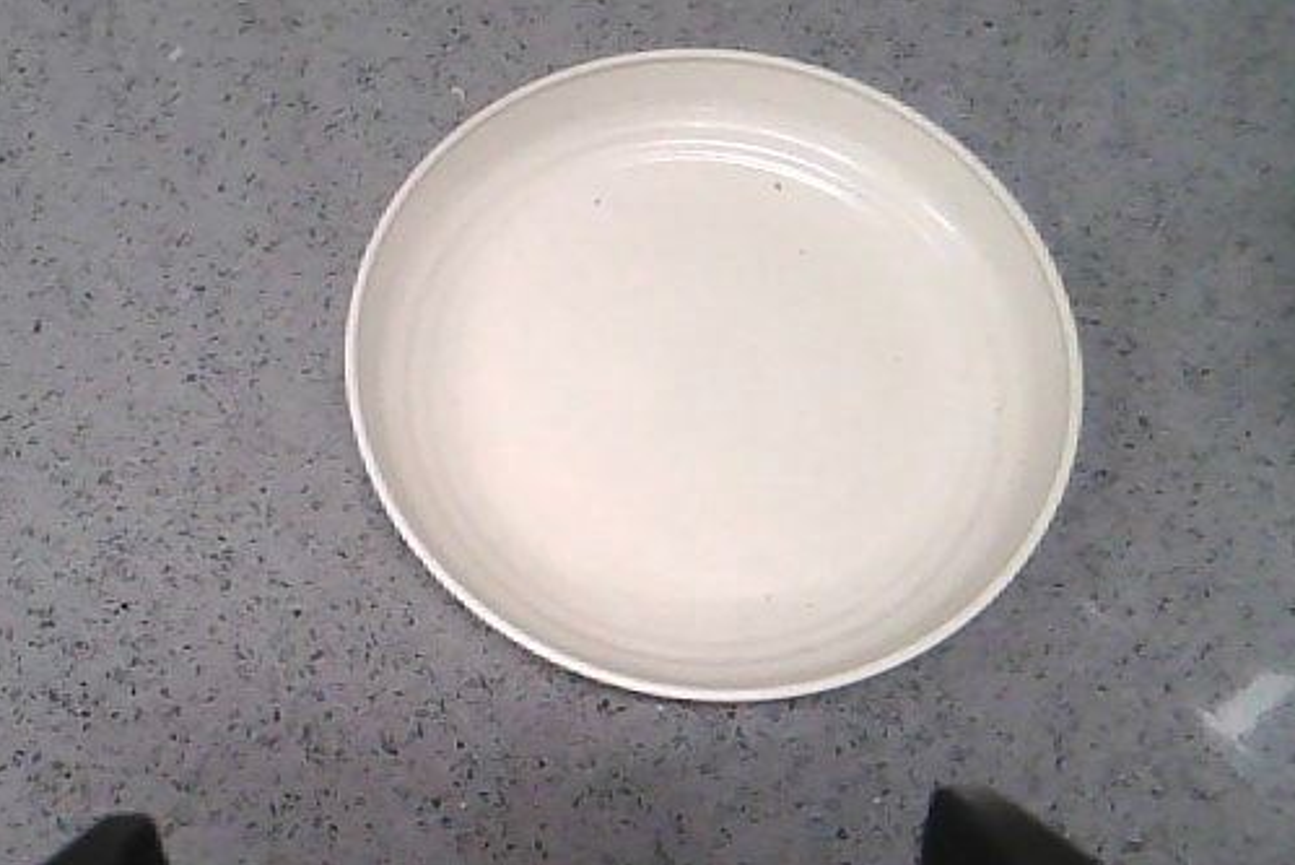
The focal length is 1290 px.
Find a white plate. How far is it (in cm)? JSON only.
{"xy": [712, 344], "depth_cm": 36.8}
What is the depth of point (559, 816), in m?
0.328
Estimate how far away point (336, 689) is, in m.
0.339
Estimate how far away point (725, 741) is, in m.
0.334
